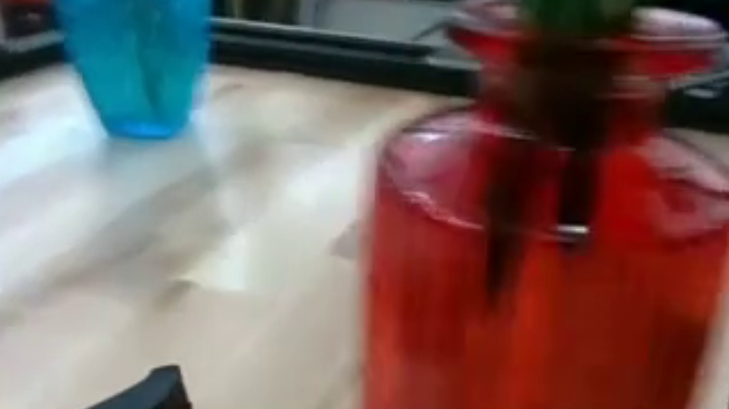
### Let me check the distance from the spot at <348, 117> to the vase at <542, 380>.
421 mm.

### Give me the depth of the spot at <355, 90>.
573 mm.

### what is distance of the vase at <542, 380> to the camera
92 mm.

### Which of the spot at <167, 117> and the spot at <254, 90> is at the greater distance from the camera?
The spot at <254, 90>.

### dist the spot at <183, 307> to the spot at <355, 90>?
327 mm.

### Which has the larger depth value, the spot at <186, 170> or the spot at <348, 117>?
The spot at <348, 117>.

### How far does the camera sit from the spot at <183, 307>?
277 mm.

